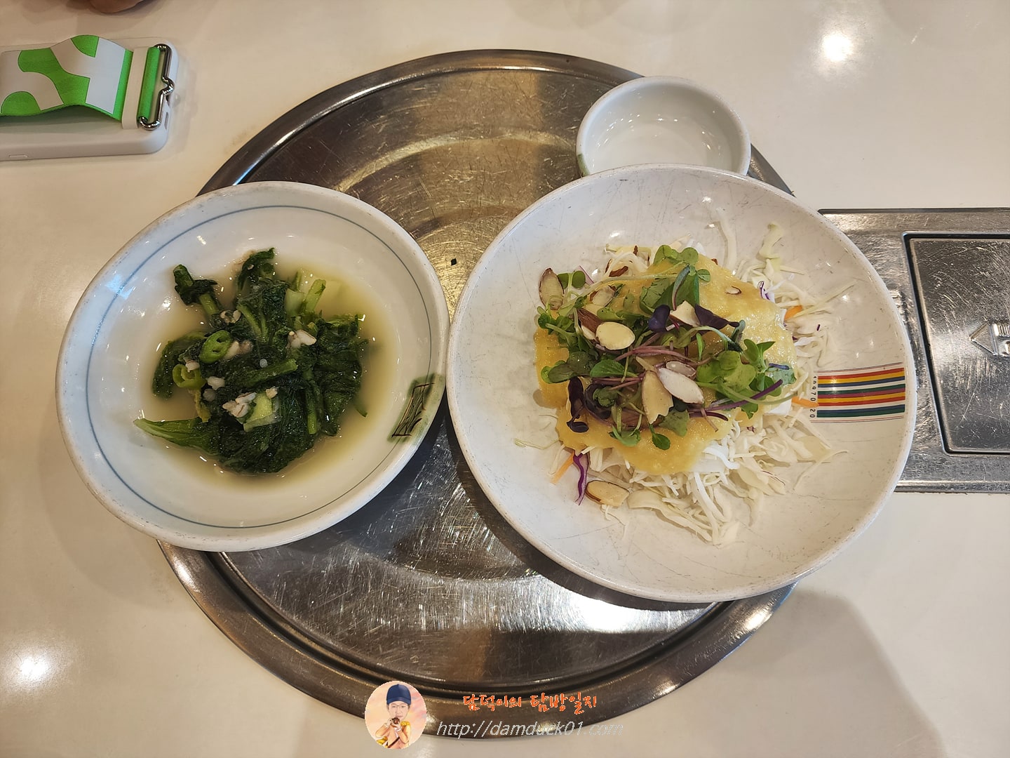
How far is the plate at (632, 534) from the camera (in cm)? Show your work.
Endpoints: (446, 382), (914, 382)
Physical span ~ 22.3 cm
Span in the image = 914 - 446 = 468 px
Focal length ~ 670 px
Depth = focal length * physical span / span in the image = 670 * 22.3 / 468 = 31.9 cm
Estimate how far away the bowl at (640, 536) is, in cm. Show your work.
Endpoints: (446, 381), (916, 381)
Physical span ~ 22.4 cm
Span in the image = 916 - 446 = 470 px
Depth = focal length * physical span / span in the image = 670 * 22.4 / 470 = 31.9 cm
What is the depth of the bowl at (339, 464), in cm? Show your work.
Endpoints: (58, 366), (446, 366)
Physical span ~ 19.0 cm
Span in the image = 446 - 58 = 388 px
Depth = focal length * physical span / span in the image = 670 * 19.0 / 388 = 32.8 cm
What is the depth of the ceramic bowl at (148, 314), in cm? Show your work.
Endpoints: (57, 365), (445, 365)
Physical span ~ 19.1 cm
Span in the image = 445 - 57 = 388 px
Depth = focal length * physical span / span in the image = 670 * 19.1 / 388 = 33.0 cm
